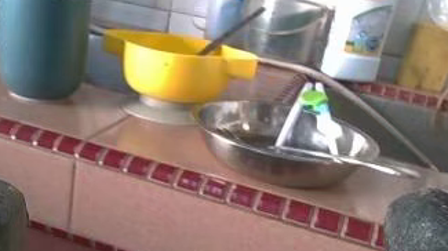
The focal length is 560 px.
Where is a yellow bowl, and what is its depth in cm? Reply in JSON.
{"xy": [166, 69], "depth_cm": 47.4}
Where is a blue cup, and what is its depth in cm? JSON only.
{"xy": [40, 31], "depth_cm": 46.3}
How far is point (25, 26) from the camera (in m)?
0.463
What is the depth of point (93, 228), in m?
0.430
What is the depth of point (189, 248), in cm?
40.4
